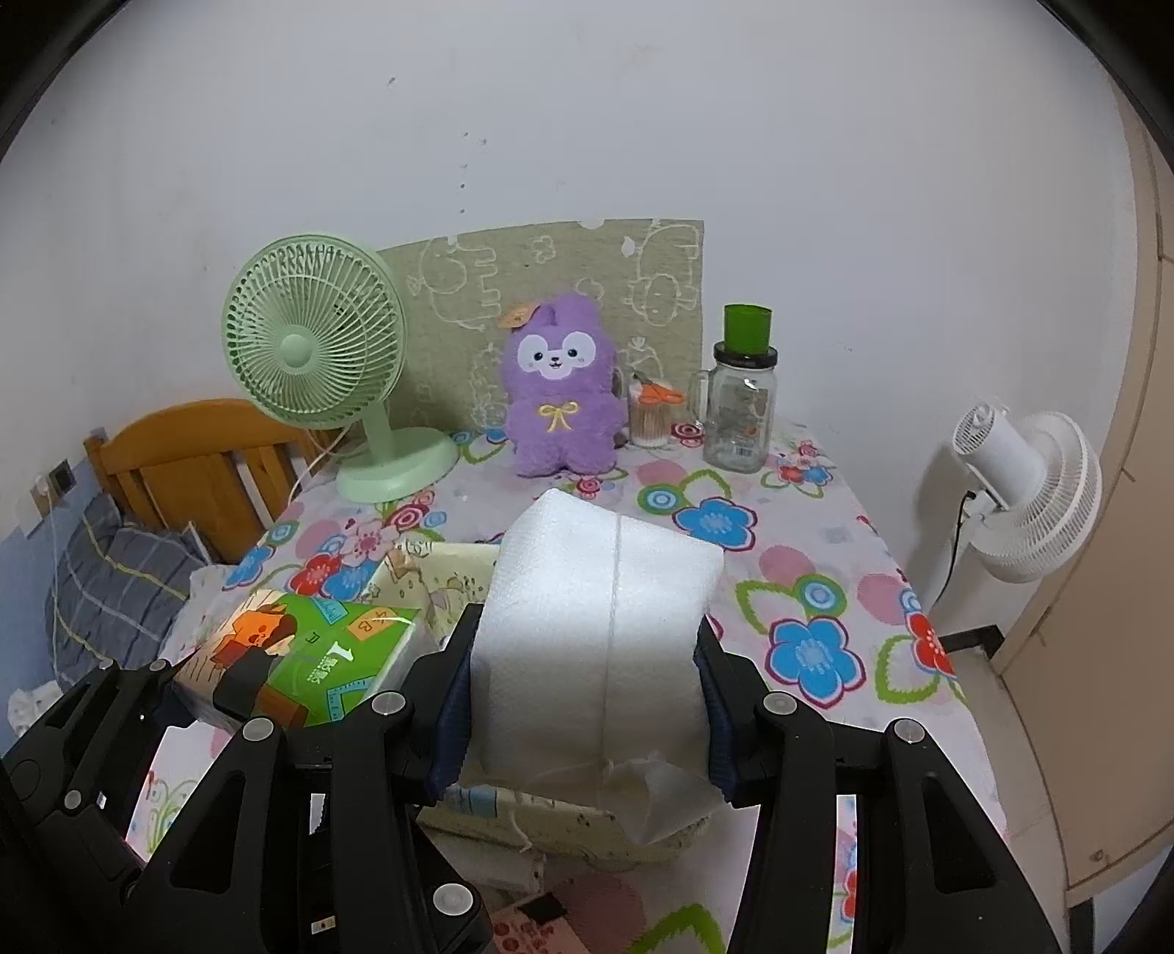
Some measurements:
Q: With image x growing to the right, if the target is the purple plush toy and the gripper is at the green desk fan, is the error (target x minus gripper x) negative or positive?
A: positive
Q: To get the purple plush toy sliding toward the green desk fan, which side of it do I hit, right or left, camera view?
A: right
